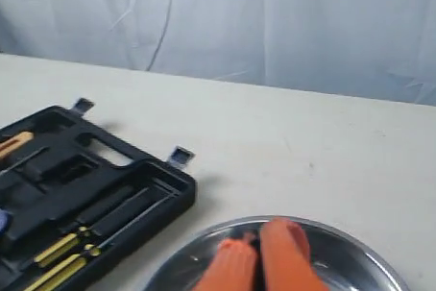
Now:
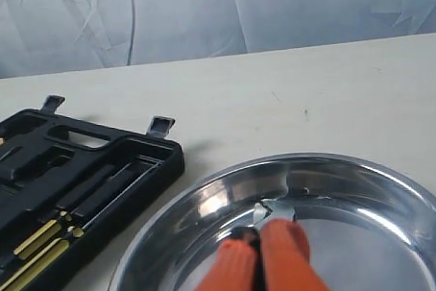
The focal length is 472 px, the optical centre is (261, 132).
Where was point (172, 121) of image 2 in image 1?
[192, 155]
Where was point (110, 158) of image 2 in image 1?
[130, 179]
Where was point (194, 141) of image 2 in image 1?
[206, 173]
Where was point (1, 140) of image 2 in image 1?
[29, 135]
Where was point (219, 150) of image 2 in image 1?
[228, 188]
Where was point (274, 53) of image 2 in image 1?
[291, 92]
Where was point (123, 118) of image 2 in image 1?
[143, 131]
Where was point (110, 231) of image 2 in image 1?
[122, 254]
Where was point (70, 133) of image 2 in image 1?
[95, 141]
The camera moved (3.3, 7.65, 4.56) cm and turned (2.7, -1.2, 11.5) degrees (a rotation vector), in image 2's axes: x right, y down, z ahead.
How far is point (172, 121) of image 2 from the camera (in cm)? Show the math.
Same point in image 1: (192, 155)
Lens distortion: small
Corrected for the turn = (192, 155) rotated by (-2.7, 1.2, -11.5) degrees = (210, 189)
Disparity in y = 189 − 121 = 68 px
Pixels from centre = 189 − 132 = 57 px
Depth = (focal length × move down − pixels from centre × move ahead) ÷ disparity = (472 × 7.65 − 57 × 4.56) ÷ 68 = (3610.8 − 259.92) ÷ 68 = 3350.88 ÷ 68 = 49.3 cm
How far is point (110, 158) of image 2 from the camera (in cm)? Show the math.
Same point in image 1: (130, 179)
Lens distortion: small
Corrected for the turn = (130, 179) rotated by (-2.7, 1.2, -11.5) degrees = (154, 225)
Disparity in y = 225 − 158 = 67 px
Pixels from centre = 225 − 132 = 93 px
Depth = (focal length × move down − pixels from centre × move ahead) ÷ disparity = (472 × 7.65 − 93 × 4.56) ÷ 67 = (3610.8 − 424.08) ÷ 67 = 3186.72 ÷ 67 = 47.6 cm
